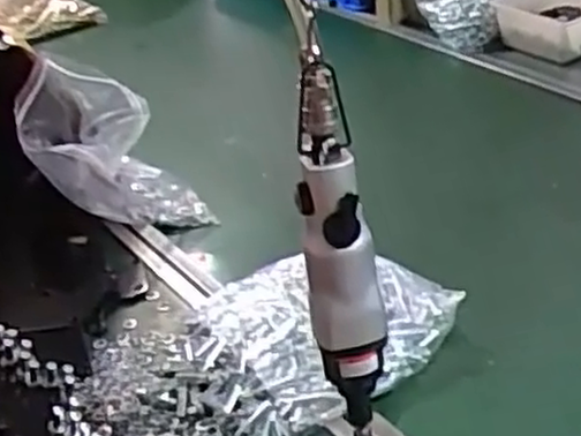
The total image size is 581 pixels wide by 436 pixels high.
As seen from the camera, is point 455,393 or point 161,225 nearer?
point 455,393

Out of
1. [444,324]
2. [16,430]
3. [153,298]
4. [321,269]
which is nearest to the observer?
[321,269]

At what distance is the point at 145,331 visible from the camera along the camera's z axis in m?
0.842

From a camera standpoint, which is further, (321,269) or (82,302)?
(82,302)

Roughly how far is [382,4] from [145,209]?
0.770 metres

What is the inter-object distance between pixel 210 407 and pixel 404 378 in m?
0.167

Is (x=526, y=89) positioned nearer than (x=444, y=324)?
No

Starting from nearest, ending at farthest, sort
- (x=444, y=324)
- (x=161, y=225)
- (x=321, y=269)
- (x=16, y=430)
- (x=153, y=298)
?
1. (x=321, y=269)
2. (x=16, y=430)
3. (x=444, y=324)
4. (x=153, y=298)
5. (x=161, y=225)

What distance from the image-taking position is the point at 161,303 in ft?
2.893

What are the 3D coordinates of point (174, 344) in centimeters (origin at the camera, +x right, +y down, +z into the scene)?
(-10.7, 11.7, 81.1)

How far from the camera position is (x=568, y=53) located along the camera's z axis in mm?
1289

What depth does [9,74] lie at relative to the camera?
89.6 cm

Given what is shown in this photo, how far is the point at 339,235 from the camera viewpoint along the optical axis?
1.775ft

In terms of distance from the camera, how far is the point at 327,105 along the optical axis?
20.21 inches

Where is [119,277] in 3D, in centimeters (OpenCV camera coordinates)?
(-17.9, 6.2, 91.7)

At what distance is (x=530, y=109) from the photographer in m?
1.272

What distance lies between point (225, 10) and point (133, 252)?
0.832 metres

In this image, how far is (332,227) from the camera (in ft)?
1.767

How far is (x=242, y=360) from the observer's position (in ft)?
2.481

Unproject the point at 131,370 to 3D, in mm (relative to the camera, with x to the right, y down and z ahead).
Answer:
(-143, 138, 795)

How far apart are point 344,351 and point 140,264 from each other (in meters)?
0.416

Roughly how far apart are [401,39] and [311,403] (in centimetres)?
92.8

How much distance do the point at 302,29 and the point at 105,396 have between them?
412 mm
